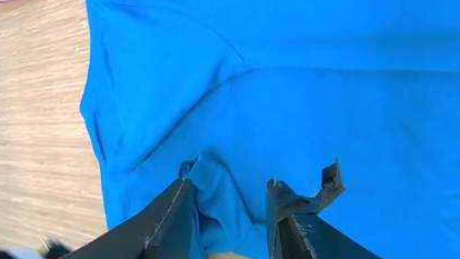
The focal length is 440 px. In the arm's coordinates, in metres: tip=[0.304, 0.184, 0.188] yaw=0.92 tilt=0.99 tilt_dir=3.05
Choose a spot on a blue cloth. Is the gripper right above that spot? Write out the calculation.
Blue cloth: pixel (386, 21)
Spot straight below the gripper: (396, 145)
Gap right in the image ≈ -0.007 m
Gap up in the image ≈ 0.079 m
Image right, in the arm's axes = (cos(yaw), sin(yaw)) = (cos(0.92), sin(0.92)) = (0.606, 0.796)
Image up, in the arm's axes = (-sin(yaw), cos(yaw)) = (-0.796, 0.606)
Move = gap right × image right + gap up × image up = -0.007 × (0.606, 0.796) + 0.079 × (-0.796, 0.606) = (-0.067, 0.042) m
New position = tip + move = (0.304, 0.184) + (-0.067, 0.042) = (0.237, 0.226) m
Length of the move = √((-0.067)² + 0.042²) = 0.079 m
Lined up (within 0.02 m)? 0.079 ≥ 0.02, so no
